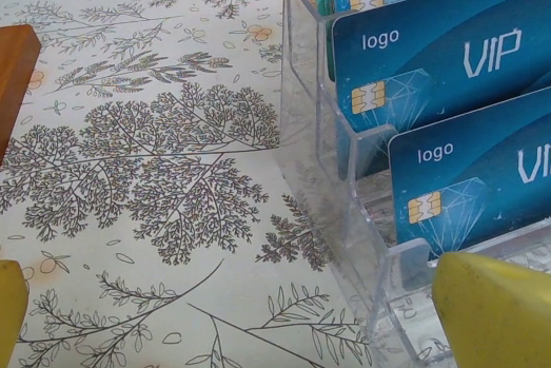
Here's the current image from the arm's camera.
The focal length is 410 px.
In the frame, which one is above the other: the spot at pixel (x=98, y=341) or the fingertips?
the fingertips
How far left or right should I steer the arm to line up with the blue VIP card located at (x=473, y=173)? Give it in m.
right: 0.074 m
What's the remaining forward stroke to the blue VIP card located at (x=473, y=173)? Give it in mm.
35 mm
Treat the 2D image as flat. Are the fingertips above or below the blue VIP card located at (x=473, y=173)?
below
